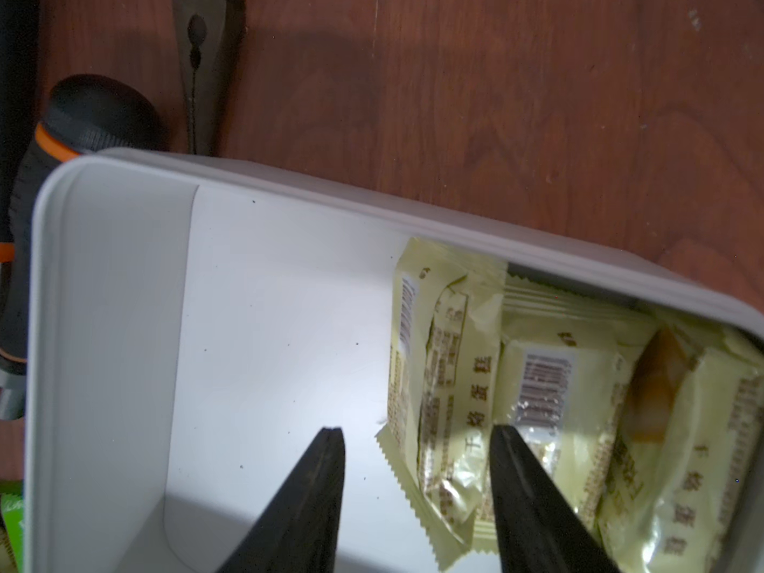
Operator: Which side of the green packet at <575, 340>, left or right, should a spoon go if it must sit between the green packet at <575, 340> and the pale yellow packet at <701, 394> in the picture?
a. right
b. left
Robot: a.
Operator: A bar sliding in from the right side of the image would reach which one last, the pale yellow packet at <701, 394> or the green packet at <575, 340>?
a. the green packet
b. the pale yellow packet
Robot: a.
